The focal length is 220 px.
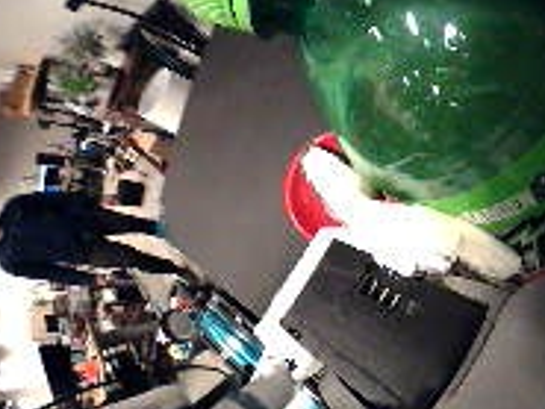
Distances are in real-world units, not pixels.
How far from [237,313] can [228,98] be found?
565 millimetres

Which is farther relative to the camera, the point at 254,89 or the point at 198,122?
the point at 198,122

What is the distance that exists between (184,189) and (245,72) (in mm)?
351

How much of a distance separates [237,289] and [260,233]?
12.9cm

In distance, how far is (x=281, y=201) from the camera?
0.420 metres

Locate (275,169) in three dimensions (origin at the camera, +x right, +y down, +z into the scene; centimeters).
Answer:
(0.7, -6.8, 43.9)

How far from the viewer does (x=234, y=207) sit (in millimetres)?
481

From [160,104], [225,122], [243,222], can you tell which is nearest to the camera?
[243,222]

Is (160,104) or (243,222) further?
(160,104)

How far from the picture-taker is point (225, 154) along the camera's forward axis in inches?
20.63

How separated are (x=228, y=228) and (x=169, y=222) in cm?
24.4

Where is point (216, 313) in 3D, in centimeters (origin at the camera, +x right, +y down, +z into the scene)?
(-15.6, 31.4, 58.8)

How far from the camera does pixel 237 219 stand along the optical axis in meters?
0.471

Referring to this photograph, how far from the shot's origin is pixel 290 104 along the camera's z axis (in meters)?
0.443

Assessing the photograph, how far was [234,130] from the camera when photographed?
0.520 m

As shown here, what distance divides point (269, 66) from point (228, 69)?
0.150 metres

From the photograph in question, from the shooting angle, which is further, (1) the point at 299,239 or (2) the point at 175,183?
(2) the point at 175,183

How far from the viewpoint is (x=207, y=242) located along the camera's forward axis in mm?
510

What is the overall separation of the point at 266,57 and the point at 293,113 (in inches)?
7.55

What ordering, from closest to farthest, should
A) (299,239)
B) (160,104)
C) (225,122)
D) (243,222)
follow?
1. (299,239)
2. (243,222)
3. (225,122)
4. (160,104)

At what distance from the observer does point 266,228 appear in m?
0.427

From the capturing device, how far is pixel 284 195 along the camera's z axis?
1.374ft

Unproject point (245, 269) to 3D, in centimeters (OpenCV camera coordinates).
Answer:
(-5.1, 12.9, 43.7)
